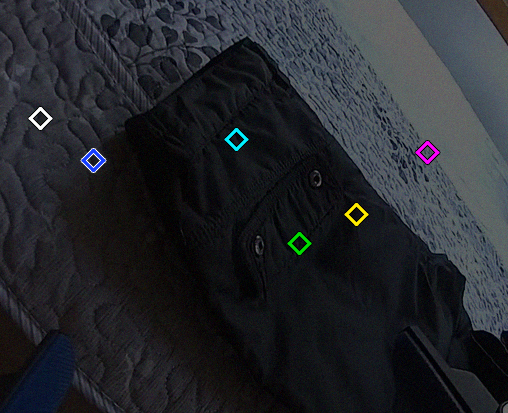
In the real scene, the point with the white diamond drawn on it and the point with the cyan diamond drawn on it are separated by 130 millimetres, point to point.
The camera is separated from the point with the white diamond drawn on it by 221 millimetres.
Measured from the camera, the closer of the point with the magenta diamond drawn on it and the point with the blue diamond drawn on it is the point with the blue diamond drawn on it.
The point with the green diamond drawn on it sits 277 millimetres from the camera.
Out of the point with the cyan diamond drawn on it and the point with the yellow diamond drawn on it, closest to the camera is the point with the cyan diamond drawn on it.
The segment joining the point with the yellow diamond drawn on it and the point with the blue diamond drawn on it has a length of 208 millimetres.
